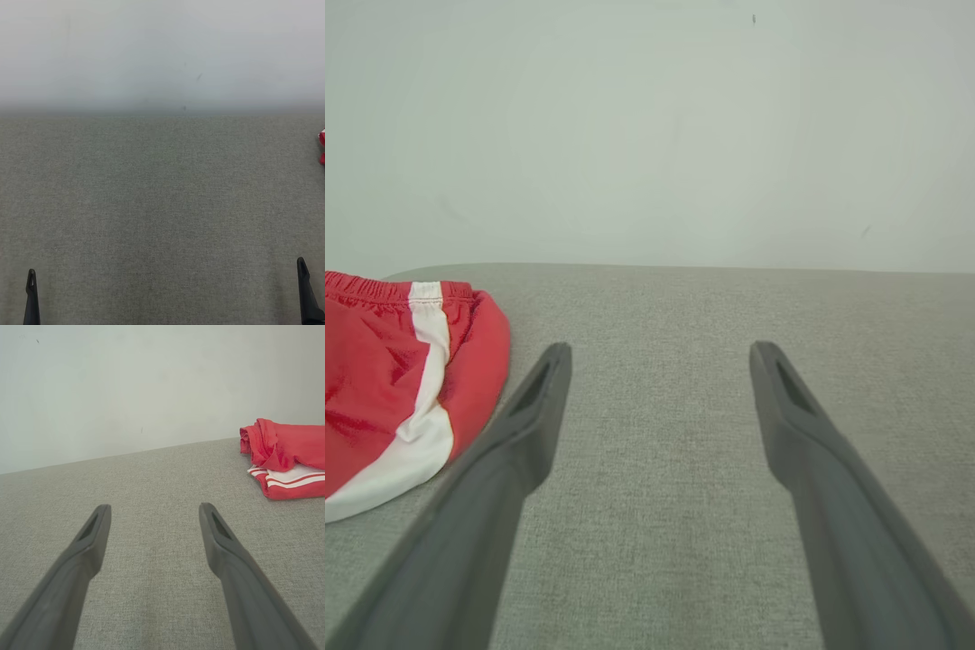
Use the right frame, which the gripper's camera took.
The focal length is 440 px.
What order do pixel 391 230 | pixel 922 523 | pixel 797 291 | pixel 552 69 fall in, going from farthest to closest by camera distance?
pixel 391 230, pixel 552 69, pixel 797 291, pixel 922 523

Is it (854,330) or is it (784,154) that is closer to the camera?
(854,330)

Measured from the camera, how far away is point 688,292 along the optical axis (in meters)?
0.400

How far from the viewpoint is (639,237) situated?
62.7 cm

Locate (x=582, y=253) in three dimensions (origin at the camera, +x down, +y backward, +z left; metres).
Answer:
(-0.105, -0.640, 0.096)

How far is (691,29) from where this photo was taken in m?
0.516

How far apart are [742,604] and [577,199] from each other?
1.779 feet

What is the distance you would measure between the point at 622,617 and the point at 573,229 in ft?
1.747

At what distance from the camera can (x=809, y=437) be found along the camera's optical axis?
77 mm

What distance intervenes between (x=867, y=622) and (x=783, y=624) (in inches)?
5.55

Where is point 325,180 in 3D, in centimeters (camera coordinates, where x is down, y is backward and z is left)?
(-20.4, -61.1, 45.8)

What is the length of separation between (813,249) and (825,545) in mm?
614

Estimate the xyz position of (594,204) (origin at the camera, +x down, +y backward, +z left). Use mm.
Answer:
(-168, -610, 75)

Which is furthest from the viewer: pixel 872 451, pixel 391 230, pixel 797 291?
pixel 391 230

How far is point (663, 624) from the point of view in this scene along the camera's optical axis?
167 mm

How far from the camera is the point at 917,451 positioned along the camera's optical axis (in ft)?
0.758

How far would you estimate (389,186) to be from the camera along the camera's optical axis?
0.611 metres

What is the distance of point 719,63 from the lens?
1.738 ft

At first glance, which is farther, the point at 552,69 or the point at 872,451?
the point at 552,69

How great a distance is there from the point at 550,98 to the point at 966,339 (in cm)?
52.8

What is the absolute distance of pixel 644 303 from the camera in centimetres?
37.9

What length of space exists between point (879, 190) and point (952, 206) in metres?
0.107

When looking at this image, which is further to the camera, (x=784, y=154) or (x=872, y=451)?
(x=784, y=154)
